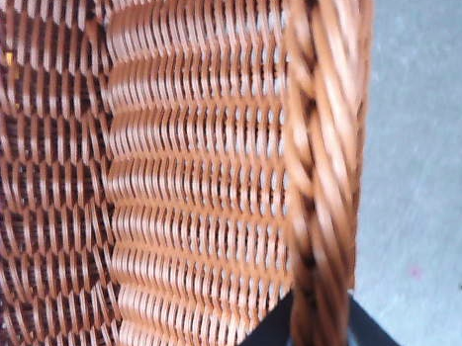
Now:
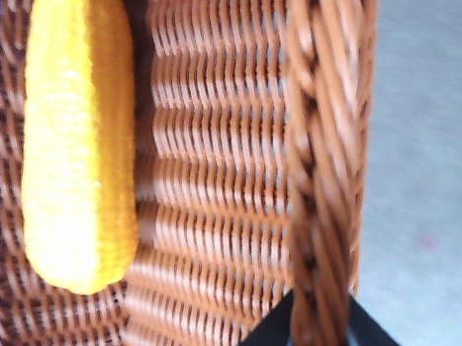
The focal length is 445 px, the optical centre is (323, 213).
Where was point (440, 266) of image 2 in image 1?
[425, 292]
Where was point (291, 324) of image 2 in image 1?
on the gripper
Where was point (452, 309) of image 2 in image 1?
[433, 330]
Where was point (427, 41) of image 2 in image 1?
[423, 120]
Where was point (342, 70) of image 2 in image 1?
moved
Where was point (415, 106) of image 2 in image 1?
[411, 165]
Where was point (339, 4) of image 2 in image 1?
moved
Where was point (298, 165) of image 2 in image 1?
moved
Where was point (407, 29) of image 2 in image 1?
[408, 110]
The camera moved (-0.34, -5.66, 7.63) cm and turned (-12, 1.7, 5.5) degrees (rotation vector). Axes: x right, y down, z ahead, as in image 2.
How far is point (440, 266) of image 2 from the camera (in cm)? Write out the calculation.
Match in image 1: (425, 292)
Lens distortion: small
Without the rotation = (425, 292) rotated by (12, -1.7, -5.5) degrees = (412, 189)
Disparity in y = 189 - 266 = -77 px
Pixels from centre = 189 - 213 = -24 px
Depth = (focal length · move down - pixels from centre · move ahead) / disparity = (445 · (-5.66) - (-24) · 7.63) / (-77) = (-2518.7 - (-183.12)) / (-77) = -2335.58 / (-77) = 30.3 cm
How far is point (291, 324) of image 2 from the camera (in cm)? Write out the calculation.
Match in image 1: it moves with the camera, so can't triangulate
Depth by eye ≈ 10.2 cm
